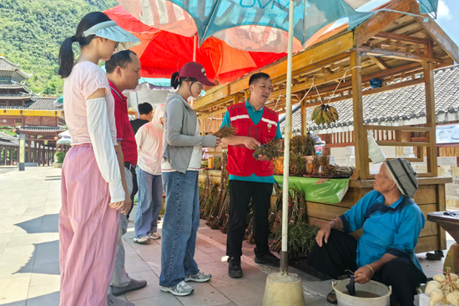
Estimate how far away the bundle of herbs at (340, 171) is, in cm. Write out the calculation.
Opposite edges: (321, 170), (353, 173)
True size ≈ 35.8 cm
Size in pixels = √((353 - 321)² + (173 - 170)²) = 32 px
Focal length ≈ 310 px
Distance = focal length · true size / size in pixels = 310 · 35.8 / 32 = 346.8 cm
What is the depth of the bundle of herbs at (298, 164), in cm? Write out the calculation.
Opposite edges: (297, 153), (297, 175)
True size ≈ 28.0 cm
Size in pixels = 175 - 153 = 22 px
Distance = focal length · true size / size in pixels = 310 · 28.0 / 22 = 394.5 cm
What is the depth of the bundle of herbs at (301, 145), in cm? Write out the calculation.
Opposite edges: (289, 144), (315, 144)
True size ≈ 33.8 cm
Size in pixels = 315 - 289 = 26 px
Distance = focal length · true size / size in pixels = 310 · 33.8 / 26 = 403.0 cm
